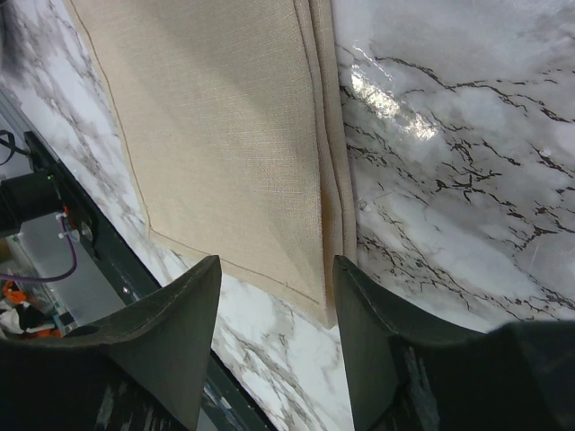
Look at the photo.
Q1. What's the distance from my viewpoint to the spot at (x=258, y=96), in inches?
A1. 8.1in

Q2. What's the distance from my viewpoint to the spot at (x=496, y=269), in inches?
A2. 6.1in

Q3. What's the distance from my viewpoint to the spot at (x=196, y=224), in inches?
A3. 11.9in

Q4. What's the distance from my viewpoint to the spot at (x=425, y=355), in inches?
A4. 1.9in

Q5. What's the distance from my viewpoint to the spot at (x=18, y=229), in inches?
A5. 18.6in

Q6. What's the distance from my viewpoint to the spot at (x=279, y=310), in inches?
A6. 10.8in

